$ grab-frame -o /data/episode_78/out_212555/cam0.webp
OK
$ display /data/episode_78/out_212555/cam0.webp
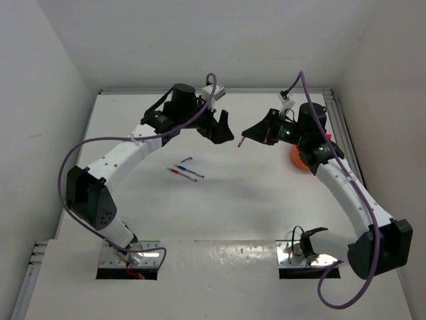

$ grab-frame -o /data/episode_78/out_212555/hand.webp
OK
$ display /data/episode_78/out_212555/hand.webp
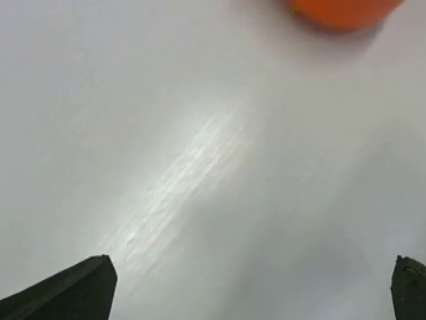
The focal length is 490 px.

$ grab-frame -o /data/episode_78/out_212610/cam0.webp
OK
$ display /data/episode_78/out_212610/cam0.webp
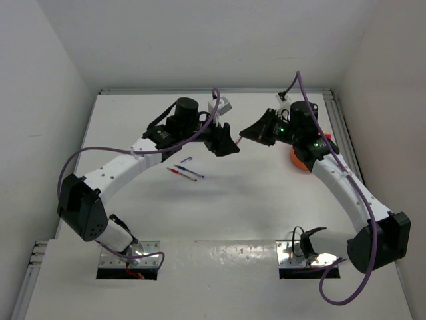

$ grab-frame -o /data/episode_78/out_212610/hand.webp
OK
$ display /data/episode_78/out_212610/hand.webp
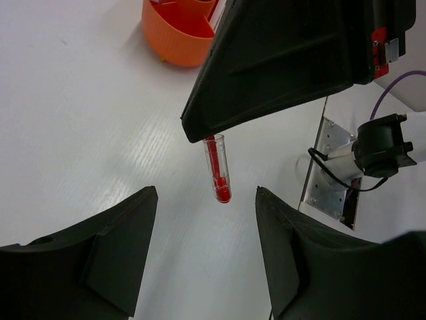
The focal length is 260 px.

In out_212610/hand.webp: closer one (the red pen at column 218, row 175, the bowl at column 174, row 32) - the red pen
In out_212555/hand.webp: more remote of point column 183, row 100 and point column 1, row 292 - point column 183, row 100
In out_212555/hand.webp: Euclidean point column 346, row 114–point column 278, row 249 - 6.0 inches
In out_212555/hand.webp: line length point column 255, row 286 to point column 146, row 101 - 7.1 inches
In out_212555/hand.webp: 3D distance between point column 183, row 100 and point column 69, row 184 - 4.7 inches
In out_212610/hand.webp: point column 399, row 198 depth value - 22.9 inches
